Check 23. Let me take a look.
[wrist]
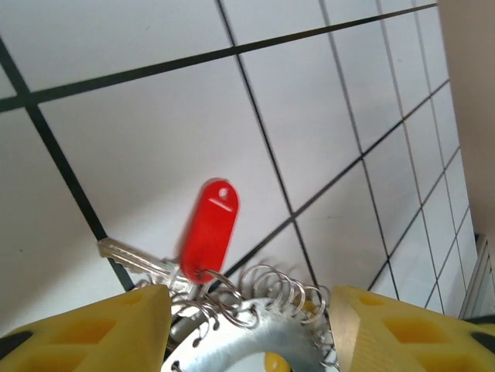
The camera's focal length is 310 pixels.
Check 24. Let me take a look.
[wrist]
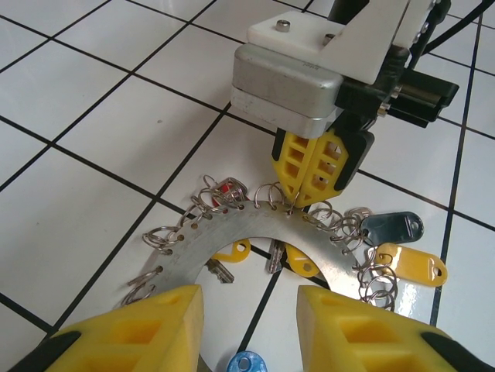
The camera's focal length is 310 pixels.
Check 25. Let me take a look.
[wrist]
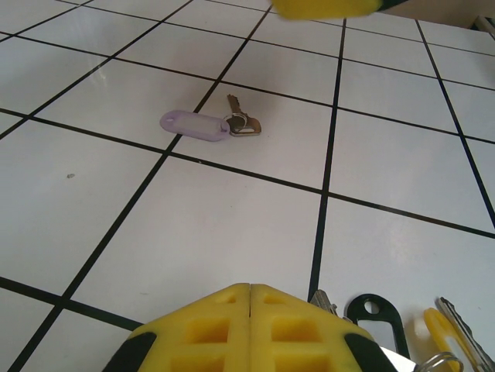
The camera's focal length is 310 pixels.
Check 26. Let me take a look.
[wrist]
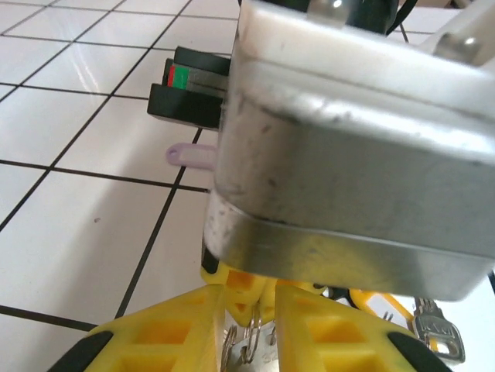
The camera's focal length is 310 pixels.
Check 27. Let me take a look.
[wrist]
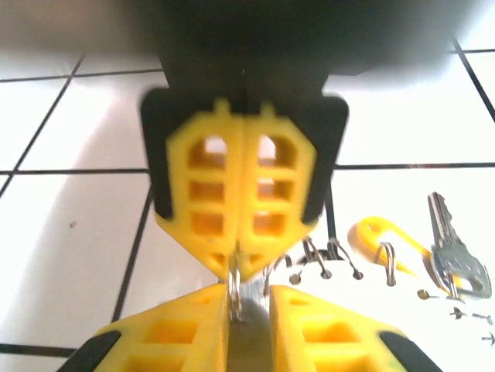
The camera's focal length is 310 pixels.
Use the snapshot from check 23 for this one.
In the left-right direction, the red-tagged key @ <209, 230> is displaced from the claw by 2 cm to the left.
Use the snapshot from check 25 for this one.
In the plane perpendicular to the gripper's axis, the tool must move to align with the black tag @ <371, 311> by 5 cm to the right and 4 cm down.
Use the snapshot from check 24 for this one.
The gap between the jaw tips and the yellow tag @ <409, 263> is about 16 cm.
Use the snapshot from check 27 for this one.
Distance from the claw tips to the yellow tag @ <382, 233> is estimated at 8 cm.
